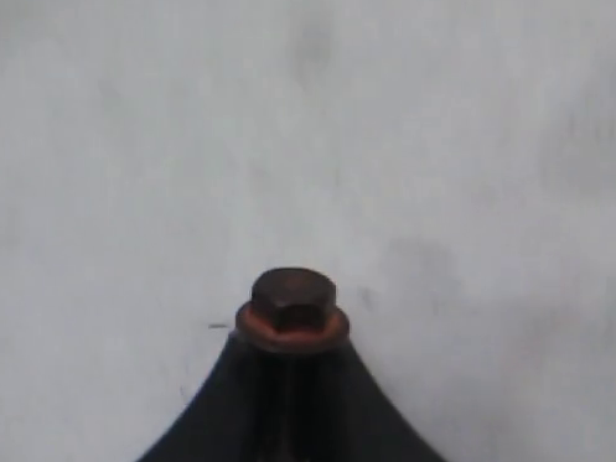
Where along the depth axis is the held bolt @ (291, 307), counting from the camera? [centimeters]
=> 10.0 centimeters
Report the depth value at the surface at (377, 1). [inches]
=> 4.8 inches
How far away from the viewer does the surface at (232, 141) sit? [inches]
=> 5.1 inches
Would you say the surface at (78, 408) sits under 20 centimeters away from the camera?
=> yes
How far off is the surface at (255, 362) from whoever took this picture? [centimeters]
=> 10.3 centimeters
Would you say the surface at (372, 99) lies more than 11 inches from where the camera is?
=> no
